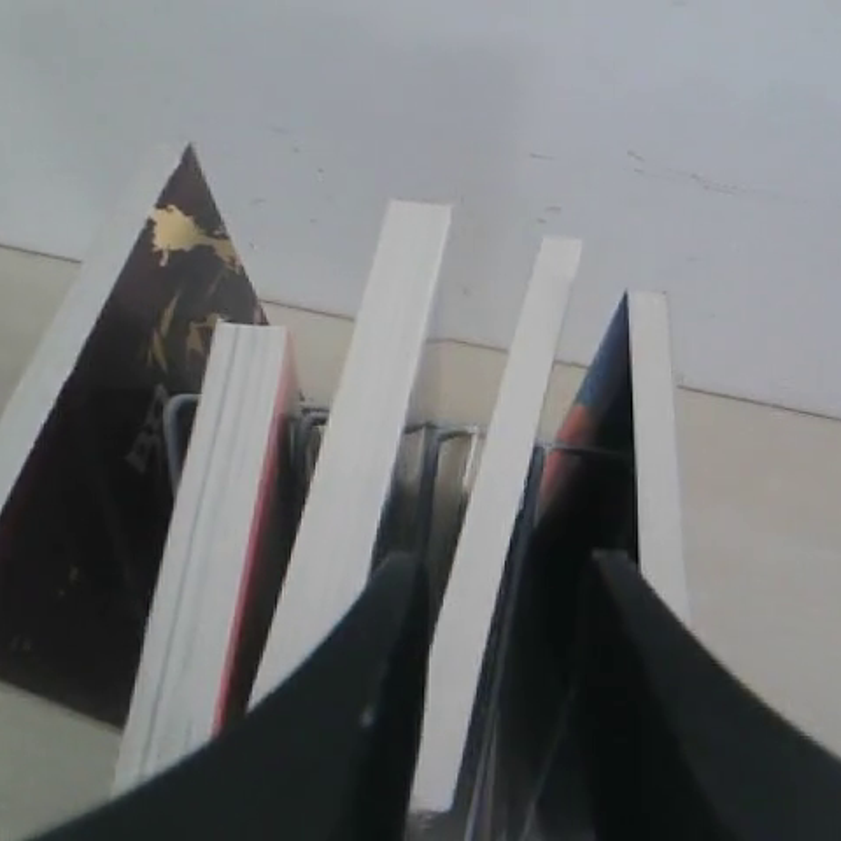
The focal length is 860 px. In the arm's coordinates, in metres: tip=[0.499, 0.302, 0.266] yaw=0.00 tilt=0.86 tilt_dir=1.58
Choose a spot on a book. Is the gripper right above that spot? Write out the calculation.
Book: pixel (65, 503)
Going straight down, the gripper lands at: (498, 769)
Offset right in the image ≈ -0.110 m
Offset up in the image ≈ 0.049 m
Image right, in the arm's axes = (cos(yaw), sin(yaw)) = (cos(0.00), sin(0.00)) = (1.000, 0.000)
Image up, in the arm's axes = (-sin(yaw), cos(yaw)) = (0.000, 1.000)
Move = offset right × image right + offset up × image up = -0.110 × (1.000, 0.000) + 0.049 × (0.000, 1.000) = (-0.110, 0.049) m
New position = tip + move = (0.499, 0.302) + (-0.110, 0.049) = (0.389, 0.351) m
Distance to move = √((-0.110)² + 0.049²) = 0.120 m
Lined up (within 0.02 m)? 0.120 ≥ 0.02, so no
